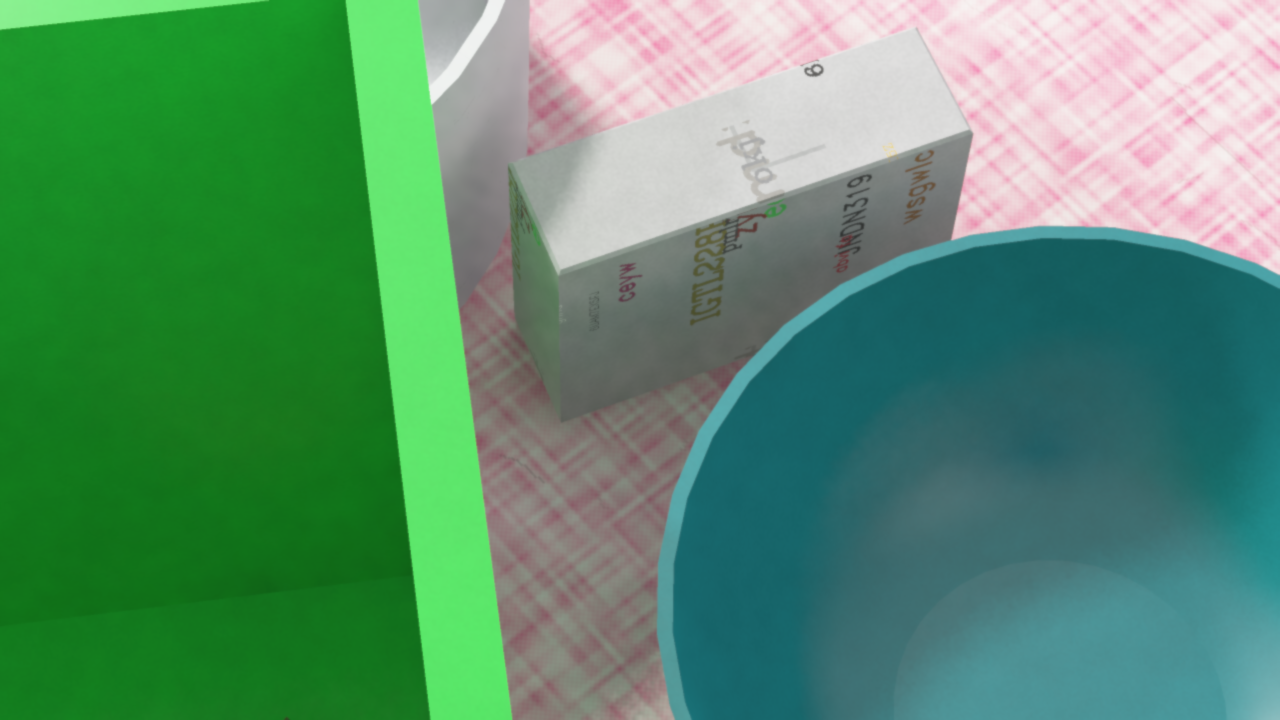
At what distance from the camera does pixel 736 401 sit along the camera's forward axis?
0.614 m

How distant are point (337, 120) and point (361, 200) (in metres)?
0.026

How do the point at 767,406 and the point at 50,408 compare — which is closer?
the point at 50,408

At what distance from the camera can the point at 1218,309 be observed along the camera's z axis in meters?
0.639

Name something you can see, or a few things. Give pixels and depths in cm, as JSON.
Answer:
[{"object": "box", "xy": [728, 217], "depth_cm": 62.5}]

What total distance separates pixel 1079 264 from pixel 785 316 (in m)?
0.071

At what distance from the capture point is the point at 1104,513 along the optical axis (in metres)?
0.662

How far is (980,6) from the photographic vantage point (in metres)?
0.731

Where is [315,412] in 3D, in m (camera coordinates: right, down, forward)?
(-0.062, 0.010, 0.584)

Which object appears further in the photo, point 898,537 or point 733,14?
point 733,14

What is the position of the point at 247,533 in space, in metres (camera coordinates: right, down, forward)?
(-0.080, 0.035, 0.627)

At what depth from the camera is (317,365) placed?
0.568 meters

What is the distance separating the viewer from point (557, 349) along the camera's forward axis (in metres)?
0.649

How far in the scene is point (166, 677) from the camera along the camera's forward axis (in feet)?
2.115

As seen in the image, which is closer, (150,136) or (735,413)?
(150,136)

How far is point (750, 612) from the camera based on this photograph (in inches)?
24.76

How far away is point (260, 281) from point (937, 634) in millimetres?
186

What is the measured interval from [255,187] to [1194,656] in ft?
0.806
